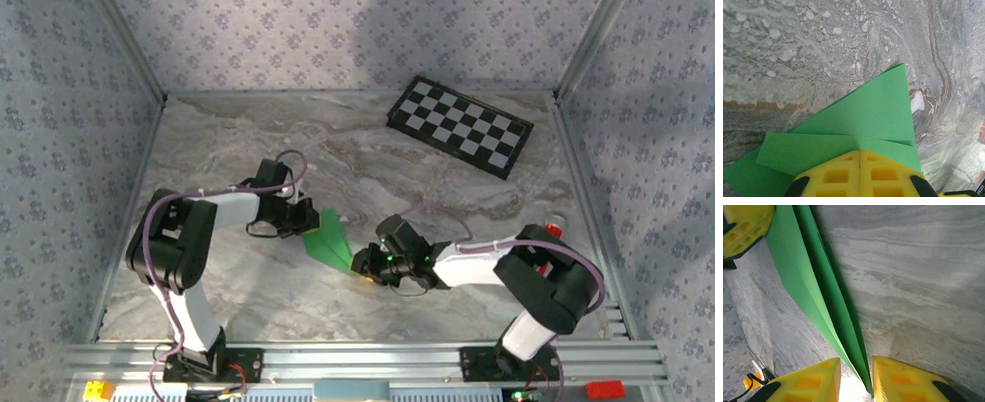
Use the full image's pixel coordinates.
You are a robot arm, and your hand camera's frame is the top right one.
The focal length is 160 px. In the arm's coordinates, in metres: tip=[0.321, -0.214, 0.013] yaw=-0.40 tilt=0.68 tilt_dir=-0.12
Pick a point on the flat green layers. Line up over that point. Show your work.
Flat green layers: at (874, 110)
Spot straight below the gripper: (856, 158)
Error right in the image ≈ 0.011 m
Error up in the image ≈ 0.028 m
Image right, in the arm's axes = (cos(yaw), sin(yaw)) = (cos(-0.40), sin(-0.40)) = (0.921, -0.389)
Image up, in the arm's axes = (-sin(yaw), cos(yaw)) = (0.389, 0.921)
Move = error right × image right + error up × image up = 0.011 × (0.921, -0.389) + 0.028 × (0.389, 0.921) = (0.021, 0.022) m
Goal = tip + move = (0.321, -0.214) + (0.021, 0.022) = (0.342, -0.192) m
Length of the move = √(0.021² + 0.022²) = 0.030 m
Lined up before moving (within 0.02 m)? 0.030 ≥ 0.02, so no
